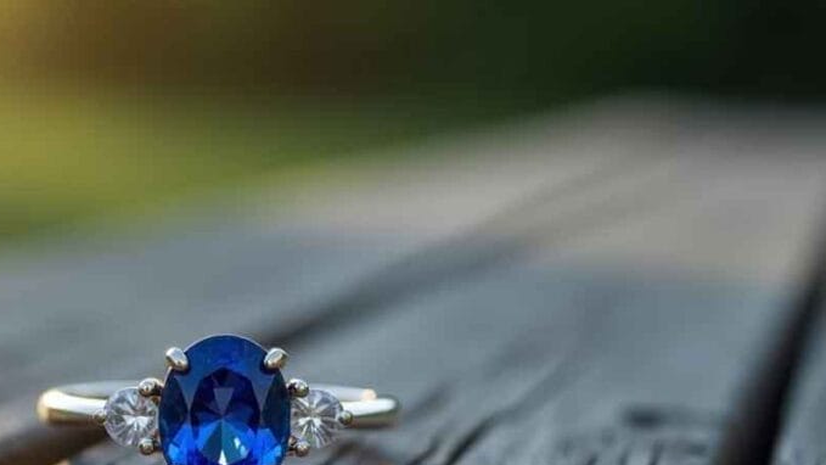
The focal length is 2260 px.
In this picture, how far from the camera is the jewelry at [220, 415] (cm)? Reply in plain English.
Close to 12.7 cm.
